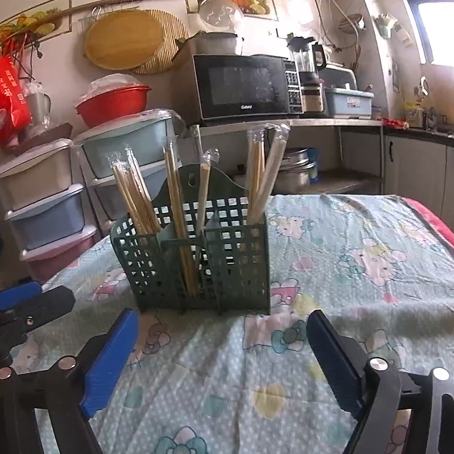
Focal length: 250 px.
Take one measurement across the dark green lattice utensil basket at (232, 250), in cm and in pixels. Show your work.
Real size ≈ 17.6 cm
Opposite edges: (189, 308), (192, 164)
Apparent size = √((192 - 189)² + (308 - 164)²) = 144 px
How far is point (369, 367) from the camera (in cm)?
6.3
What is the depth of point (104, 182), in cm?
72.7
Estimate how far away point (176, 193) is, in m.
0.287
